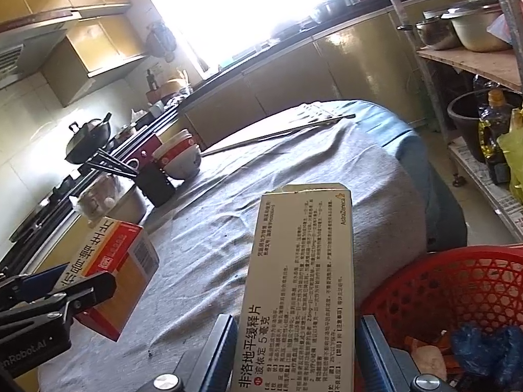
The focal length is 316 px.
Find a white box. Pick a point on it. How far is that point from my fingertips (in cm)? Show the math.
Where the fingertips would meet: pixel (295, 325), depth ≈ 12.9 cm
White box: pixel (300, 303), depth ≈ 12.2 cm
Ahead = object depth - fingertip depth = 12.2 - 12.9 = -0.7 cm
Right of the fingertips ≈ 0.2 cm
Down from the fingertips ≈ -1.1 cm
Distance = √(ahead² + right² + down²) = √((-0.7)² + 0.2² + (-1.1)²) = 1.3 cm
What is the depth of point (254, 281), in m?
0.131
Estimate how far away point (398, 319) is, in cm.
31.0
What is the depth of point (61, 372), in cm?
39.2
